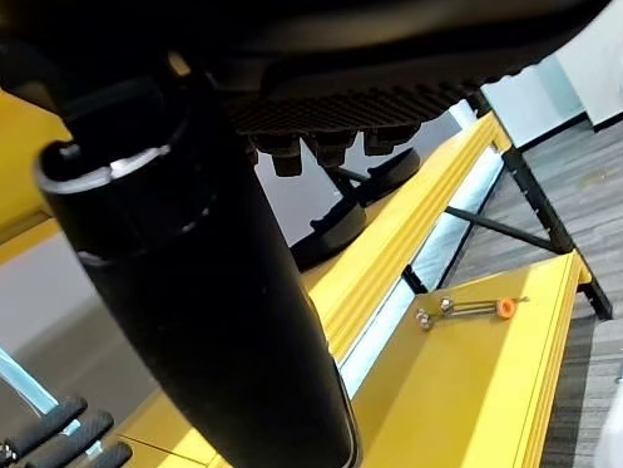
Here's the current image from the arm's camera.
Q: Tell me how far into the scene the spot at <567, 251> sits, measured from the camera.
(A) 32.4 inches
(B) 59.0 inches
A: A
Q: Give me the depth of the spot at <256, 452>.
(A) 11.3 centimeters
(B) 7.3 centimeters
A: B
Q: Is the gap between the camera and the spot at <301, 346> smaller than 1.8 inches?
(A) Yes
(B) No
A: B
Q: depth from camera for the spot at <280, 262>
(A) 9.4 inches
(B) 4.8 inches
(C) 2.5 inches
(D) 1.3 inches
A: C
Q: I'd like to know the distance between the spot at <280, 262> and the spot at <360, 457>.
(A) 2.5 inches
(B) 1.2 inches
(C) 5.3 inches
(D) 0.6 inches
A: A
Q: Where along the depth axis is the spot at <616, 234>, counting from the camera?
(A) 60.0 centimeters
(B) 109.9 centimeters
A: B
